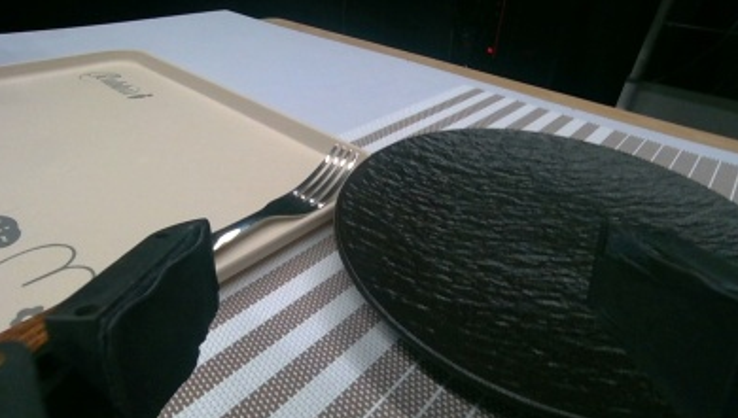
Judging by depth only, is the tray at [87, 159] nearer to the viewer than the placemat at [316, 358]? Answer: nope
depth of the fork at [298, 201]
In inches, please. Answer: The depth is 9.2 inches.
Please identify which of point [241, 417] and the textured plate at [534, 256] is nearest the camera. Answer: I'd say point [241, 417].
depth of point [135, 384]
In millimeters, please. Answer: 62 millimeters.
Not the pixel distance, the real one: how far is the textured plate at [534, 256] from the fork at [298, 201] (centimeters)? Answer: It's about 12.8 centimeters.
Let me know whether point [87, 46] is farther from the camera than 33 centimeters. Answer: yep
